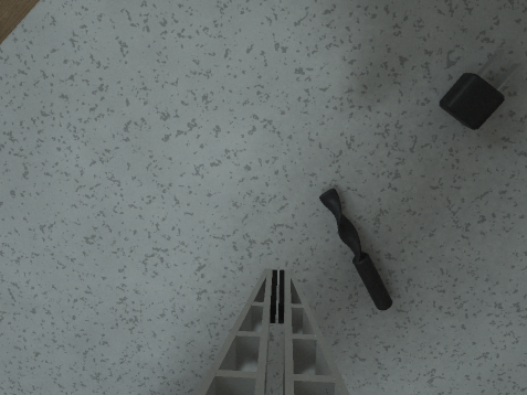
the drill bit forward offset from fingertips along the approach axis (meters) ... 0.114
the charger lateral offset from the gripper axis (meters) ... 0.107 to the right
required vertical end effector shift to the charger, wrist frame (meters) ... 0.056 up
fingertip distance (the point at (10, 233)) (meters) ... 0.241
